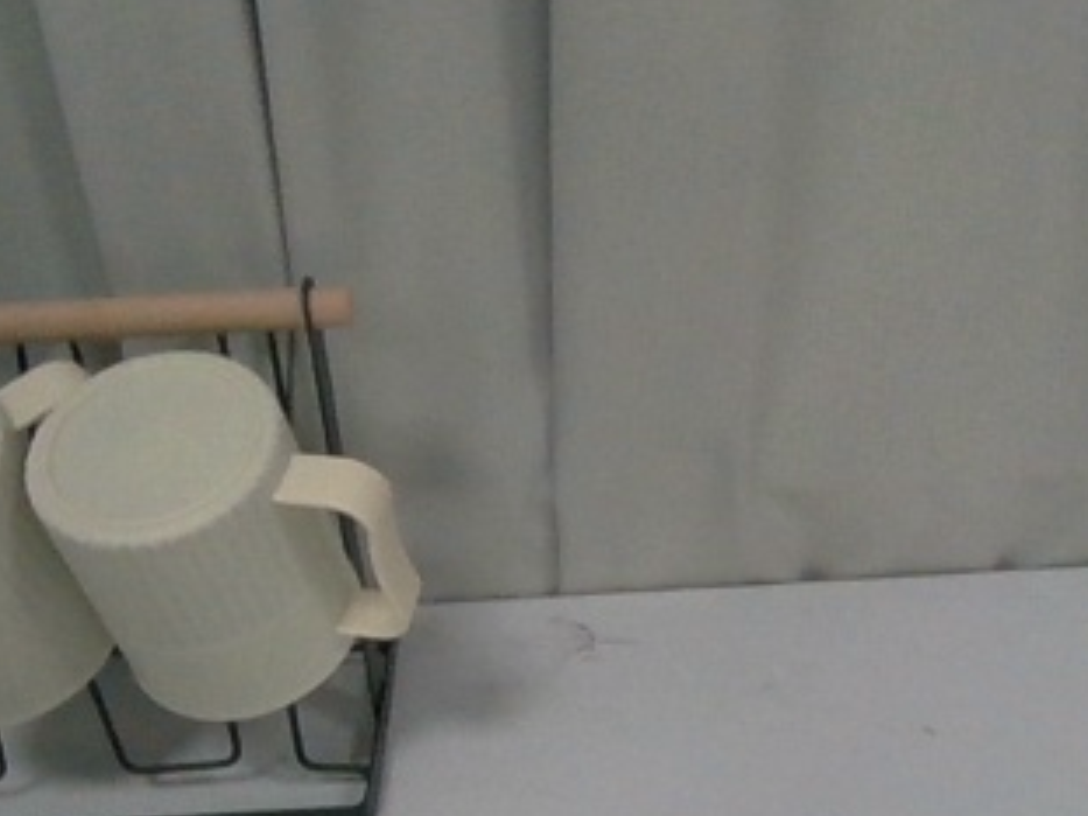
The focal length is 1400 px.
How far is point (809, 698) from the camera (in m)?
0.547
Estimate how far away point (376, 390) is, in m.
0.534
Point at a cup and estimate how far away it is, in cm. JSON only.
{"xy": [180, 499], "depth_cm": 38.3}
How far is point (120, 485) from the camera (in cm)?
38.5
